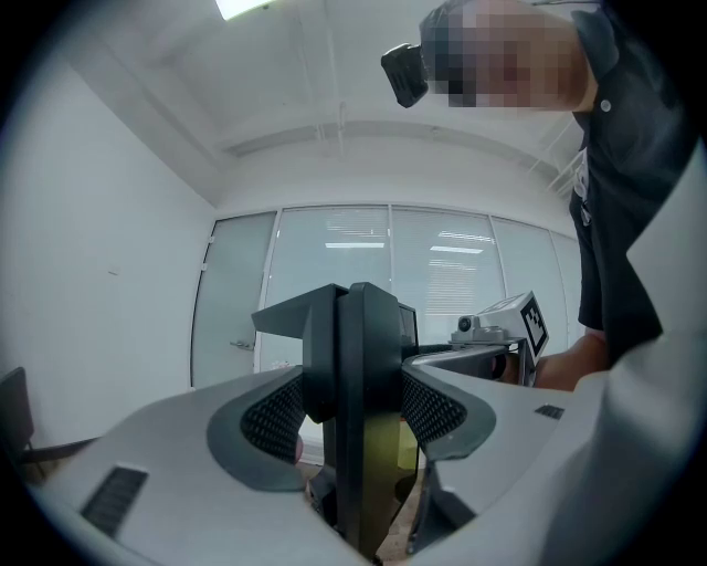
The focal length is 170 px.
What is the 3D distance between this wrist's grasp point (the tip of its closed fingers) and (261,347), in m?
1.523

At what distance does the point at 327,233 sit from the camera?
150.0 cm

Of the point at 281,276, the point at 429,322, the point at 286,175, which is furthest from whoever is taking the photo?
the point at 286,175

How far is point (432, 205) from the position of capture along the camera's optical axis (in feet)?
4.774

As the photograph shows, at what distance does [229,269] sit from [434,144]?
2.927 metres

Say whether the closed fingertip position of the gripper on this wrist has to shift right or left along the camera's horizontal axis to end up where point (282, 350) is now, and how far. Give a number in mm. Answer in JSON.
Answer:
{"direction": "left", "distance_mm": 597}

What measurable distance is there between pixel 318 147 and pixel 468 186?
1.912 m

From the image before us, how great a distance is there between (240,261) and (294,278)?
675 mm

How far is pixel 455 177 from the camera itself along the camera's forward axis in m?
1.532

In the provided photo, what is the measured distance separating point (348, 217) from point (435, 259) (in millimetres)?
887

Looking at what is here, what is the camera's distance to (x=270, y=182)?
1.730 meters

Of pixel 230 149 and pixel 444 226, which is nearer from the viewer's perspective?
pixel 444 226

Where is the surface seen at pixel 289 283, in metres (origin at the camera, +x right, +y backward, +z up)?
(-0.552, -1.421, 0.006)

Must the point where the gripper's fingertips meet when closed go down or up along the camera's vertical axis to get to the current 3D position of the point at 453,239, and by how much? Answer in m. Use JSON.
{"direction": "up", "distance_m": 0.472}

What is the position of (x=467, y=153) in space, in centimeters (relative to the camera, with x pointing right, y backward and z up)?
(154.5, -162.3, 176.0)

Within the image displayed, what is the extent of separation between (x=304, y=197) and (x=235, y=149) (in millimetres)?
1707

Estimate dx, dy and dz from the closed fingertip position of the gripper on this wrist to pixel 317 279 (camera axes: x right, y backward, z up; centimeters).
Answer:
(-30.6, -129.8, 9.7)

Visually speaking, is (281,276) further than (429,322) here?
Yes

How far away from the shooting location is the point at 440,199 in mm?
1475

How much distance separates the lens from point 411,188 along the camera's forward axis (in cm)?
152.8

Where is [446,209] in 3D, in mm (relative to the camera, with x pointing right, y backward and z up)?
(935, -1444, 742)

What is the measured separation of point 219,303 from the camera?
1.448m

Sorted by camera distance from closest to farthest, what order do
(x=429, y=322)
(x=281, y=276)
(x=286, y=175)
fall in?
1. (x=429, y=322)
2. (x=281, y=276)
3. (x=286, y=175)

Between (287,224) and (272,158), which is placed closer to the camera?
(287,224)

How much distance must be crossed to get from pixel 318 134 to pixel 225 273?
1.872 metres

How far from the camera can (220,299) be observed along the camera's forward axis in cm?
145.8

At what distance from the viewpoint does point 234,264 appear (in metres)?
1.526
